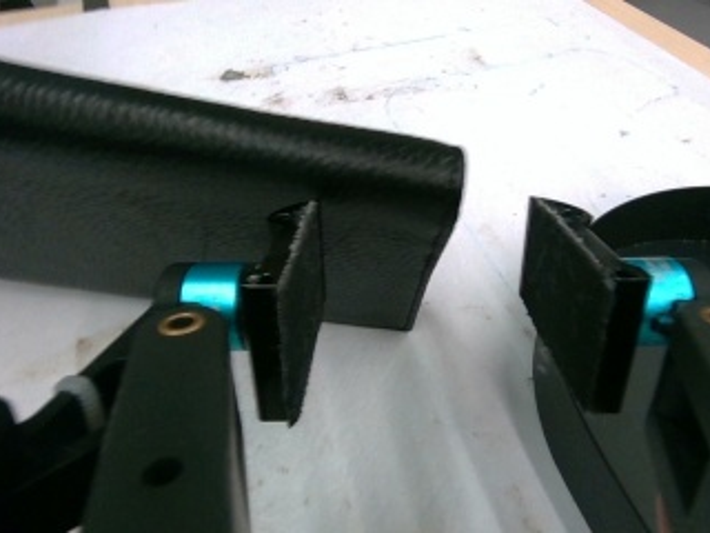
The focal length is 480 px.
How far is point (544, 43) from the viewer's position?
328mm

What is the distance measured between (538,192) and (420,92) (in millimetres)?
106

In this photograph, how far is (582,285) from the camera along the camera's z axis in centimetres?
8.3

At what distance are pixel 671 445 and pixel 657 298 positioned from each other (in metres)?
0.023

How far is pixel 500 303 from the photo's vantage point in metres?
0.183

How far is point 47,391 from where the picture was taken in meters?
0.168

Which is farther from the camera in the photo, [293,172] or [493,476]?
[493,476]

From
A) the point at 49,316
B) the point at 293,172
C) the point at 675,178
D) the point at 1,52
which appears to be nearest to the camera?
the point at 293,172

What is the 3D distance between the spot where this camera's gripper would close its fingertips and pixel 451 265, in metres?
0.089

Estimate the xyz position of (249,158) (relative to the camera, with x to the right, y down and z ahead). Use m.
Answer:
(-0.024, -0.025, 0.113)

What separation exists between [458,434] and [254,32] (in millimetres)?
318

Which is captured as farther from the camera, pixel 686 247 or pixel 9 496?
pixel 686 247

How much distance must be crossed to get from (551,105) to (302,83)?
0.493ft

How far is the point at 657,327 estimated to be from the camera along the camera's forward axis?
0.253 feet

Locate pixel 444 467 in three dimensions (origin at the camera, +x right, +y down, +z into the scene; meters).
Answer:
(0.027, 0.061, 0.144)

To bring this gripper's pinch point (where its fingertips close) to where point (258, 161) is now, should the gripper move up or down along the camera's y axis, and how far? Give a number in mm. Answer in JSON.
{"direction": "up", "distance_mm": 31}

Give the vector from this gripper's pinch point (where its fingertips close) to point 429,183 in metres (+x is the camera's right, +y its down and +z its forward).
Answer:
(0.002, -0.026, 0.002)

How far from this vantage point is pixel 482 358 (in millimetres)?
168

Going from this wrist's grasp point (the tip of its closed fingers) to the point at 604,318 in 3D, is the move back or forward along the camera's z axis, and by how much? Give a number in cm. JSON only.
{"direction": "back", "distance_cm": 3.6}

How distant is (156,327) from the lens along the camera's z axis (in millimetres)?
74

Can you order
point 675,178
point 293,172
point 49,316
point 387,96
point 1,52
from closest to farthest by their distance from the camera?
point 293,172 < point 49,316 < point 675,178 < point 387,96 < point 1,52

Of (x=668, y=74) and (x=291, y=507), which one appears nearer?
(x=291, y=507)

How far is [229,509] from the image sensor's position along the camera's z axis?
46 millimetres

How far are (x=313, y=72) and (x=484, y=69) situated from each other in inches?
4.31

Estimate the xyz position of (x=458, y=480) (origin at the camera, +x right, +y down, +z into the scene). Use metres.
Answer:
(0.031, 0.064, 0.141)

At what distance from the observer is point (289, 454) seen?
14.9 centimetres

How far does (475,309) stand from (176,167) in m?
0.117
